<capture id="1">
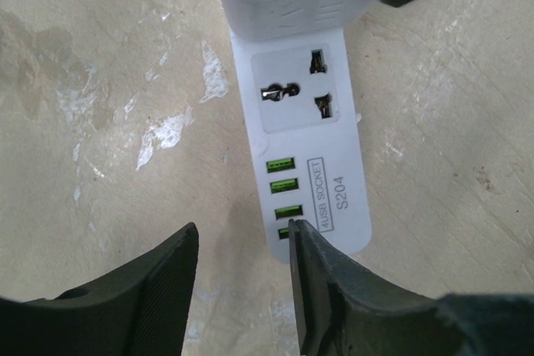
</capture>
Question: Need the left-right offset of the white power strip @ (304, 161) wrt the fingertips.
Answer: Right 2.5 centimeters.

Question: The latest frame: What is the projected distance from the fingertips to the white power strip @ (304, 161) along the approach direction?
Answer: ~2.1 centimeters.

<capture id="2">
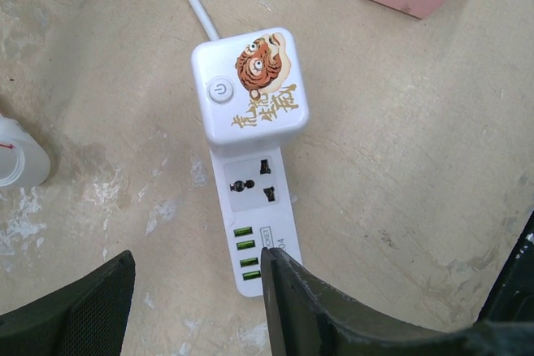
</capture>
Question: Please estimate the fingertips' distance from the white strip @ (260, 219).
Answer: ~10.2 centimeters.

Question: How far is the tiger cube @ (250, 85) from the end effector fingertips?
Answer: ~9.2 centimeters.

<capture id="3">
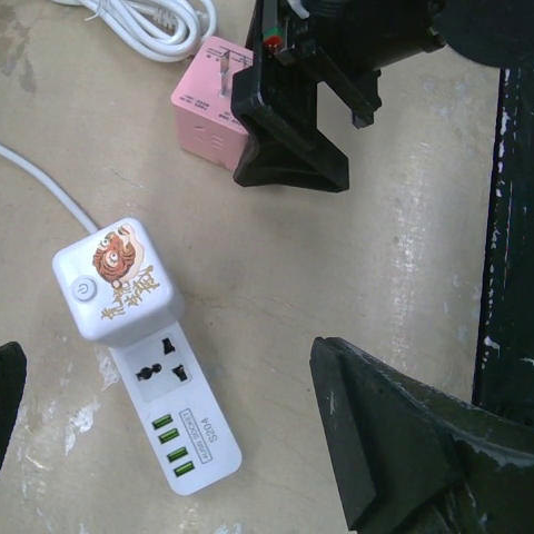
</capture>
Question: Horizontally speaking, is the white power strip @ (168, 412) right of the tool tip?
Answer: No.

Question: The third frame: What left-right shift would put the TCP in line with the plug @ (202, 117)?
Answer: Right 1.0 centimeters.

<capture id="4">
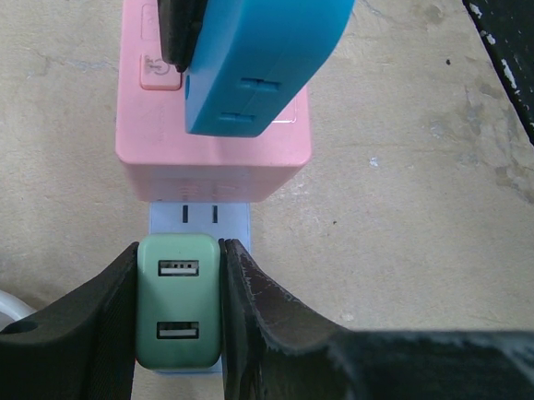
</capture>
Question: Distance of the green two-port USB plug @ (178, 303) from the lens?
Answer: ~11.8 centimeters.

